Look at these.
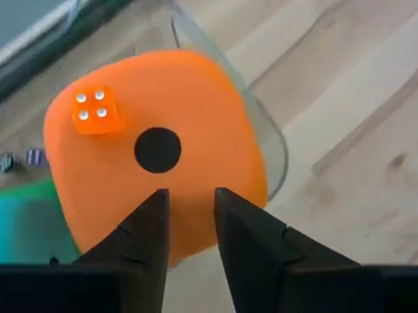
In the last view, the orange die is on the left.
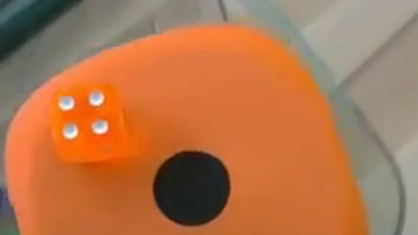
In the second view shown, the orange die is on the left.
